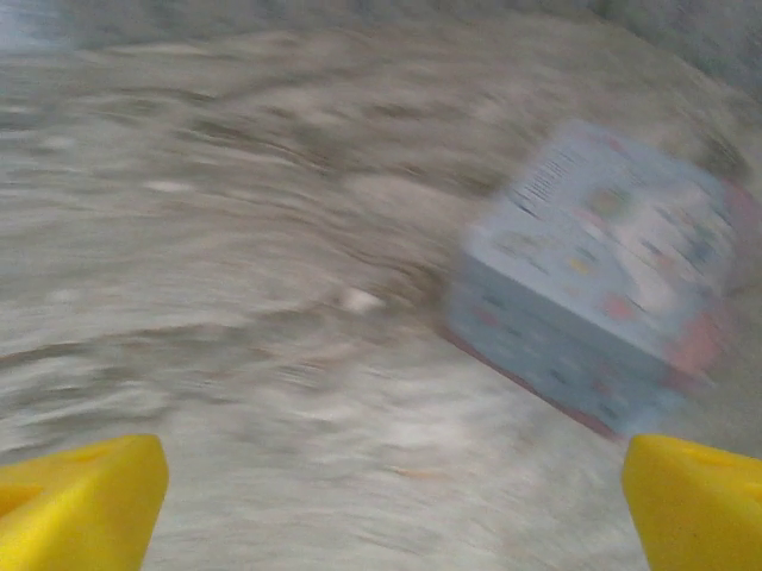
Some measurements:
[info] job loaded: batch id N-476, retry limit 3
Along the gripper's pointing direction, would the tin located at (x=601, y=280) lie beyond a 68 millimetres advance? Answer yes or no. yes
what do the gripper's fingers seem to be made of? they look like they're made of yellow plastic.
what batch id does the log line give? the batch id is N-476.
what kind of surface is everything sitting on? it looks like a rumpled, pale grey-beige surface, maybe a crinkled cloth or sheet.
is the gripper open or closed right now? wide open
